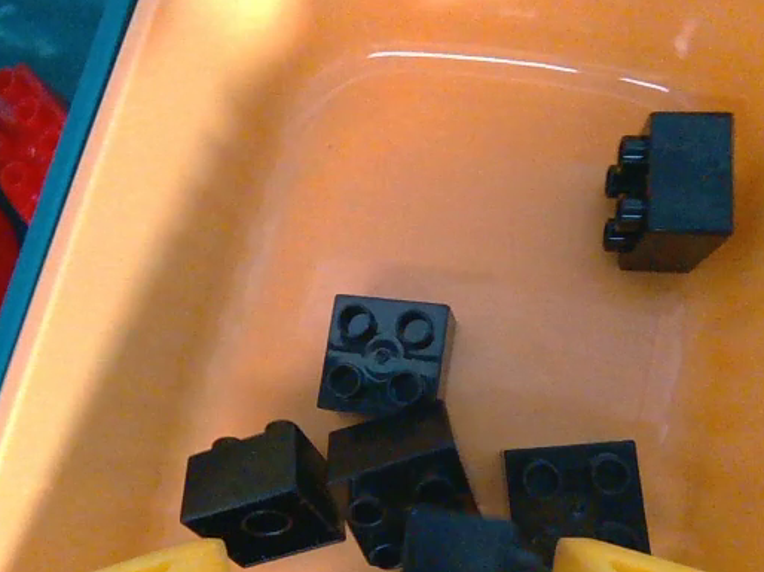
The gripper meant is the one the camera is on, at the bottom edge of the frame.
Q1. How far above or below the gripper's pointing line does the teal tray seen at (66,30) sit in the in-hand camera? Reply in plain English.
A1. Offset is 8.5 cm up.

Q2. What move in the gripper's own frame would carry the fingertips to the orange container seen at (300,144)? Reply in plain English.
A2. To get to the orange container seen at (300,144): 2.8 cm to the left, 5.0 cm up and 13.0 cm forward.

Q3. quick check: the teal tray seen at (66,30) left or right of the tool tip
Reply in plain English.
A3. Left, that's it.

